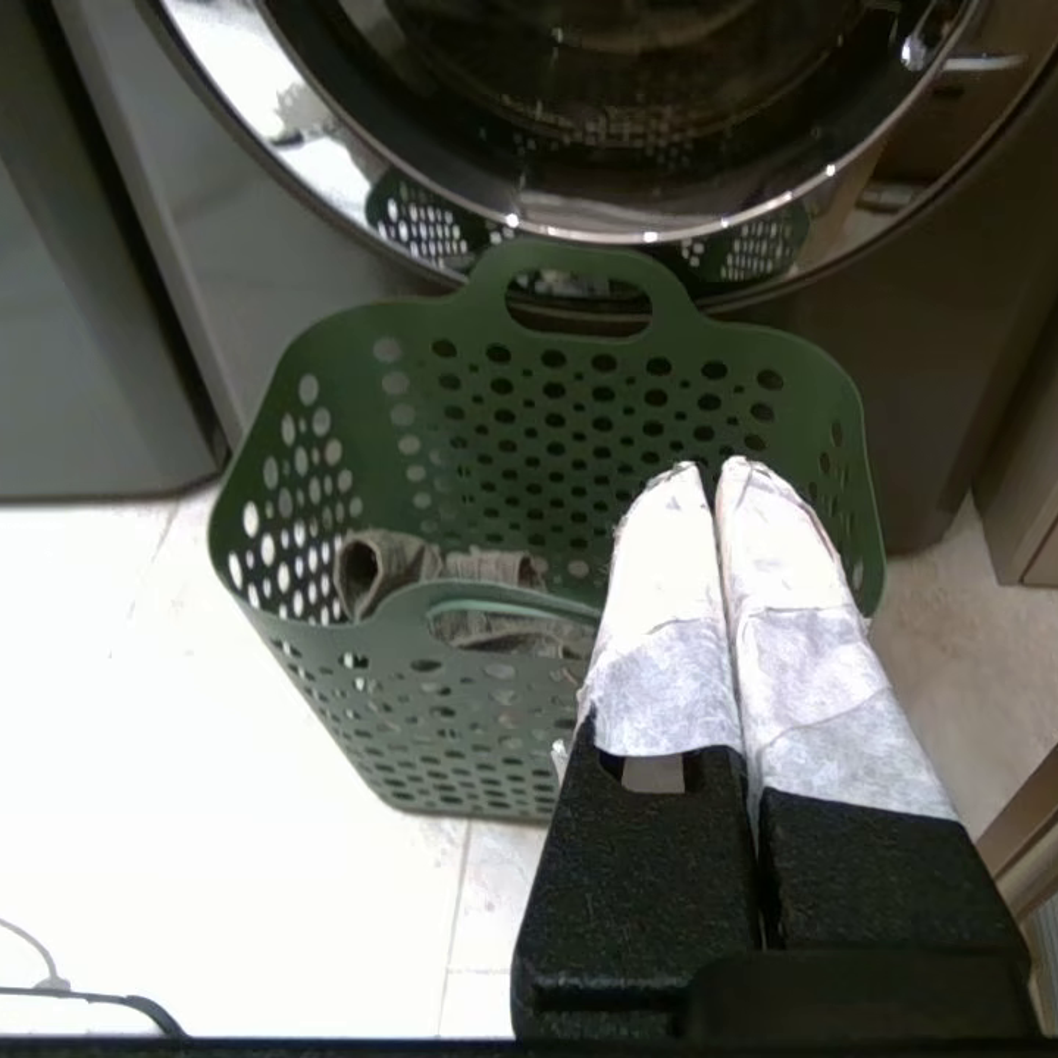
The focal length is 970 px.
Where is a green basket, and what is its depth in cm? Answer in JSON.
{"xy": [475, 431], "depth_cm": 73.2}
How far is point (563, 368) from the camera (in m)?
0.68
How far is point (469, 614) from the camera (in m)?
0.50
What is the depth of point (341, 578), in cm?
67.6
